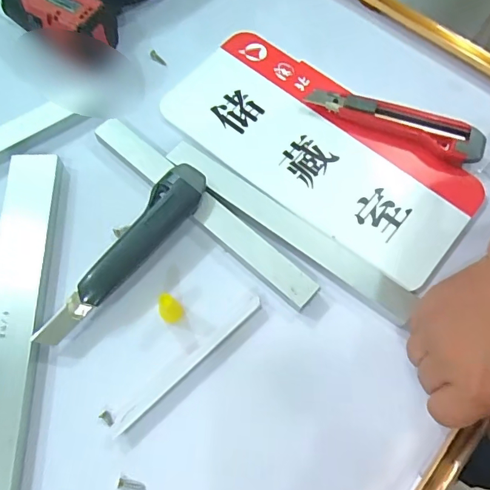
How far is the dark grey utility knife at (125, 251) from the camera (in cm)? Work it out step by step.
Opposite edges: (31, 341), (200, 173)
True size across the line of sight ≈ 19.6 cm
Size in the image = √((200 - 31)² + (341 - 173)²) = 238 px
Focal length ≈ 450 px
Distance = focal length · true size / size in the image = 450 · 19.6 / 238 = 37.1 cm
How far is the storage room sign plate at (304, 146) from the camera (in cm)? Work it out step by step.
Opposite edges: (197, 67), (454, 242)
True size across the line of sight ≈ 28.9 cm
Size in the image = √((454 - 197)² + (242 - 67)²) = 311 px
Distance = focal length · true size / size in the image = 450 · 28.9 / 311 = 41.8 cm
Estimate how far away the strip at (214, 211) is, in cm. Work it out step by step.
Opposite edges: (103, 122), (310, 300)
True size across the line of sight ≈ 23.9 cm
Size in the image = √((310 - 103)² + (300 - 122)²) = 273 px
Distance = focal length · true size / size in the image = 450 · 23.9 / 273 = 39.4 cm
